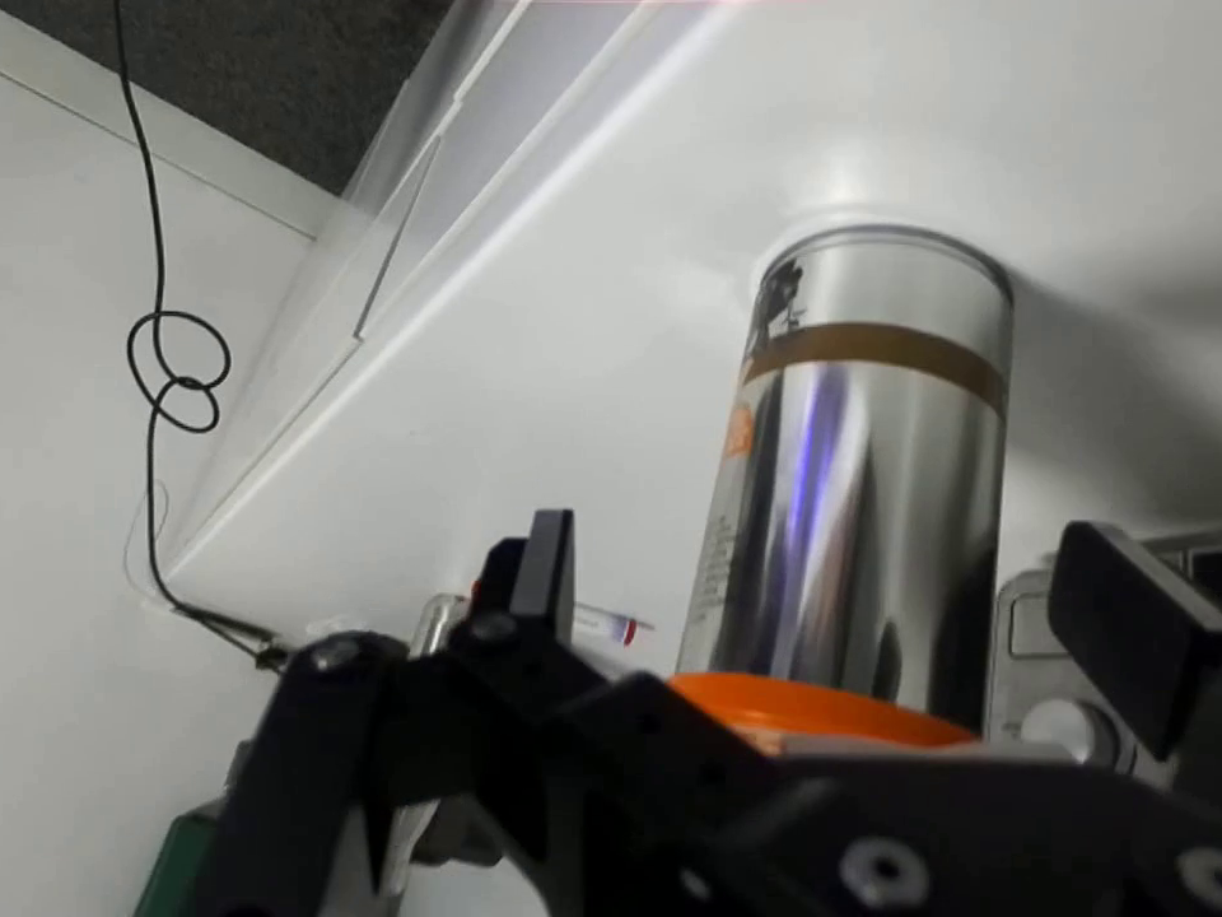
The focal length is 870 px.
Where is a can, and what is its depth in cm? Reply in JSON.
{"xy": [866, 510], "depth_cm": 19.8}
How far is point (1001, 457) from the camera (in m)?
0.22
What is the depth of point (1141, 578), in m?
0.13
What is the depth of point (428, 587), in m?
0.81
